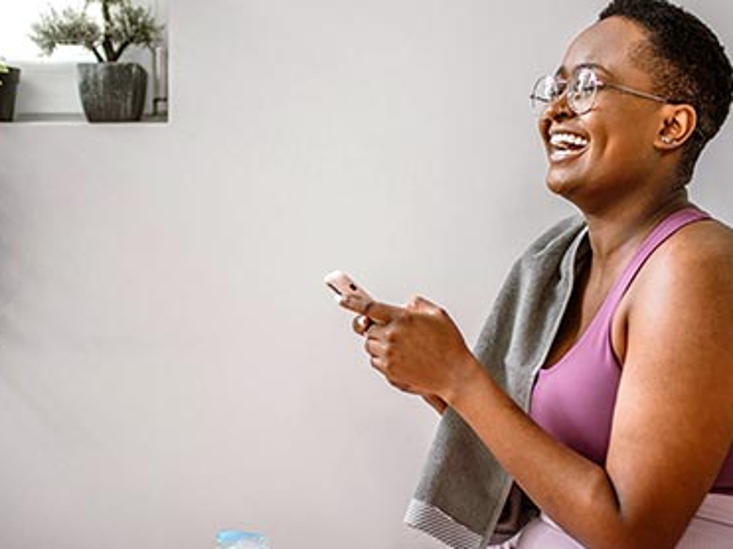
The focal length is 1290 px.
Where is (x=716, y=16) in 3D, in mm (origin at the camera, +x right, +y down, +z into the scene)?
(541, -399, 1989)

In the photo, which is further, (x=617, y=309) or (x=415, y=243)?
(x=415, y=243)

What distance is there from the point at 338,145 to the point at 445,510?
2.13 feet

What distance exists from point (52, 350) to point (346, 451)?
1.57 ft

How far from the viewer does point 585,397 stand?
1.47m

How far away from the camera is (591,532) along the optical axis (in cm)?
131

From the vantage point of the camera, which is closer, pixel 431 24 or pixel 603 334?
pixel 603 334

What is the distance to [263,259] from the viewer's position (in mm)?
2002

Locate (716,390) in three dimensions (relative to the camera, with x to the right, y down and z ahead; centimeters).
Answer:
(36, 12, 130)

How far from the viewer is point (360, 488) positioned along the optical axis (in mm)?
2008

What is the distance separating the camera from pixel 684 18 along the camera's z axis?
5.03ft

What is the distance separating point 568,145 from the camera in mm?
1549

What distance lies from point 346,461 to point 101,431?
0.38 metres

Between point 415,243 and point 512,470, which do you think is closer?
point 512,470

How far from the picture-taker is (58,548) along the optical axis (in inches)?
79.7

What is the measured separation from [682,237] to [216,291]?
83 cm

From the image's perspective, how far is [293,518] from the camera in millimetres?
2008

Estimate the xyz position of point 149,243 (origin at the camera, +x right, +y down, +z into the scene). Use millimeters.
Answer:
(-332, -47, 2004)

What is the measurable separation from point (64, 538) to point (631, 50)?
1.15 m

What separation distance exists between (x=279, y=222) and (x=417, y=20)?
374mm

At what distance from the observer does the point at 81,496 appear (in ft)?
6.62
